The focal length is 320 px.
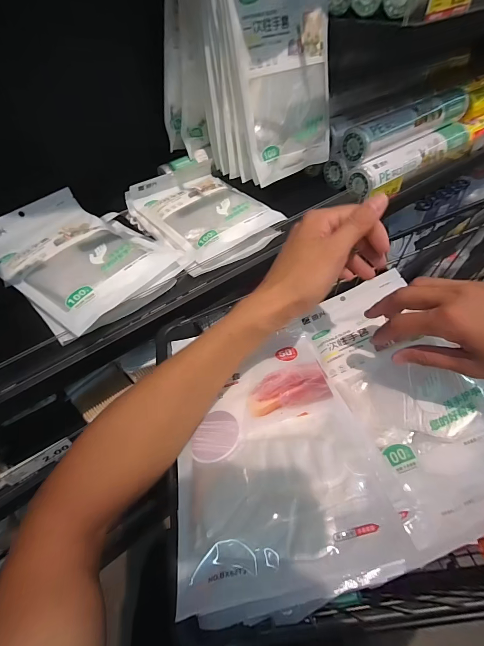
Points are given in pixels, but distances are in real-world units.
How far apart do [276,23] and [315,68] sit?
8.4 cm

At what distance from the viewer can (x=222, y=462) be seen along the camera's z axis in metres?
0.28

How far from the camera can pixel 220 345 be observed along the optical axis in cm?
26.4

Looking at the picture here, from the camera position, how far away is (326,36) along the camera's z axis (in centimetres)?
45.1

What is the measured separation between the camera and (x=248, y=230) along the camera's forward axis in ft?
1.54

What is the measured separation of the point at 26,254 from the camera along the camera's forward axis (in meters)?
0.45

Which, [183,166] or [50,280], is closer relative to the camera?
[50,280]

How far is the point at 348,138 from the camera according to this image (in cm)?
55.6

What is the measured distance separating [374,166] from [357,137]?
57 mm

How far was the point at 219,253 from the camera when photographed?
0.46m

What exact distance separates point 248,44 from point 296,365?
1.346 feet

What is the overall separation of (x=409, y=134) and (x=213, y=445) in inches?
24.93

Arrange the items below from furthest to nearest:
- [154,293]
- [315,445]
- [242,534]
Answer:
1. [154,293]
2. [315,445]
3. [242,534]

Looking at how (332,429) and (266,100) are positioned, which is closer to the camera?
(332,429)

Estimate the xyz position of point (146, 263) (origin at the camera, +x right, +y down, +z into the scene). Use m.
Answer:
(-0.124, -0.077, 0.412)

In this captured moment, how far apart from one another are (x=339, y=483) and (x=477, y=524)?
0.18 meters

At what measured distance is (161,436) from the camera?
0.28m

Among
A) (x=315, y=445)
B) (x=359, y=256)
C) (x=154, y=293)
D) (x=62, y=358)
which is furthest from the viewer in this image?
(x=154, y=293)

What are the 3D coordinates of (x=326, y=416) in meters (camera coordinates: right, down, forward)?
(0.079, 0.088, 0.298)

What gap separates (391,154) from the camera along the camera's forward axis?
57.0cm

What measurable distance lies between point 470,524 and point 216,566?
0.841ft

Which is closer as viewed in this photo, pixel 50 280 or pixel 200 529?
pixel 200 529

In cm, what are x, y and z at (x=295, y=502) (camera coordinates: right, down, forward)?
(4.2, 14.0, 24.7)
